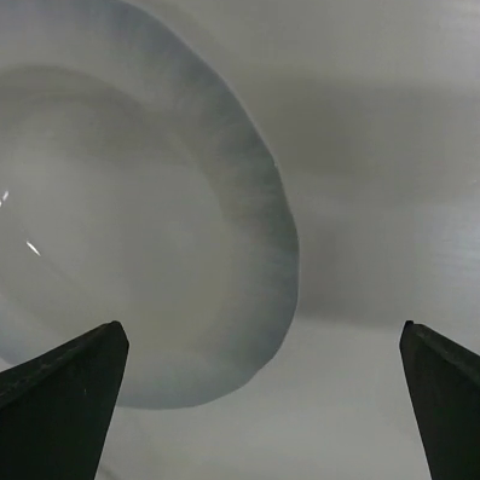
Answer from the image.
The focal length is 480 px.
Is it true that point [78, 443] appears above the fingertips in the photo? no
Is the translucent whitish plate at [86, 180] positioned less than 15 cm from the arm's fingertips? yes
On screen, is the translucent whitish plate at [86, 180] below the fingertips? no
